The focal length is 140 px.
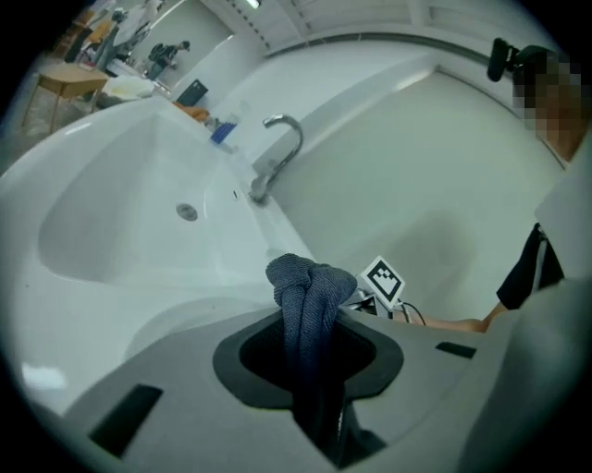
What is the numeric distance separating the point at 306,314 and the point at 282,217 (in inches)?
15.56

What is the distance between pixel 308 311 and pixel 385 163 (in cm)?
70.7

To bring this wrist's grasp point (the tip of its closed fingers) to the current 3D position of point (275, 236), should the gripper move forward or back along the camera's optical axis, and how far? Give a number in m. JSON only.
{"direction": "forward", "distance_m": 0.262}

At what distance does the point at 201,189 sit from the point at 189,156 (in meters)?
0.170

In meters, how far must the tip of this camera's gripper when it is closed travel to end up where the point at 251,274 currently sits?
0.226

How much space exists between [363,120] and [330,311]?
37.67 inches

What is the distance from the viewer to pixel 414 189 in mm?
466

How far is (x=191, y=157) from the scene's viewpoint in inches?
17.38

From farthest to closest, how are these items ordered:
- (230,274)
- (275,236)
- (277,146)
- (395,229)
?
(277,146) > (395,229) > (275,236) > (230,274)

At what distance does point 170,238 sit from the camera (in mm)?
257

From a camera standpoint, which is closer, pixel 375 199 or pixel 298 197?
pixel 375 199

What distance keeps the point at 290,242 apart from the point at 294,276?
0.999ft

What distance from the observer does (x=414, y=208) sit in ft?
1.496

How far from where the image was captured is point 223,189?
1.422ft

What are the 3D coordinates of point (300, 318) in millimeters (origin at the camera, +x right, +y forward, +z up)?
(0, 80, -51)

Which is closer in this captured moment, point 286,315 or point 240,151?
point 286,315

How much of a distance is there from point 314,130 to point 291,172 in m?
0.259

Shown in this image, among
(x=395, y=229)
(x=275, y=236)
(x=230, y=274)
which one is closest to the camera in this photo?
(x=230, y=274)

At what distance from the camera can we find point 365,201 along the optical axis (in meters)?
0.544

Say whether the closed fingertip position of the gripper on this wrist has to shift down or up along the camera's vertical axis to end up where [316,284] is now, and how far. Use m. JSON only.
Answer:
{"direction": "up", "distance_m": 0.023}

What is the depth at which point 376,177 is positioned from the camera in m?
0.543

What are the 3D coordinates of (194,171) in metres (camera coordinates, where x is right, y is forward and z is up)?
(-0.422, 0.456, 0.264)

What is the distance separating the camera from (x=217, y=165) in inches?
19.48

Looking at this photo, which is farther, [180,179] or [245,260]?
[180,179]

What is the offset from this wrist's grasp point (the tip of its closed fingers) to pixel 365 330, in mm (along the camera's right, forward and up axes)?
(28, -46, 2)

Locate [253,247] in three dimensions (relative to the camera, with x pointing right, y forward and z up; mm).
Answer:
(-110, 326, -25)

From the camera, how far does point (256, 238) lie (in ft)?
1.095
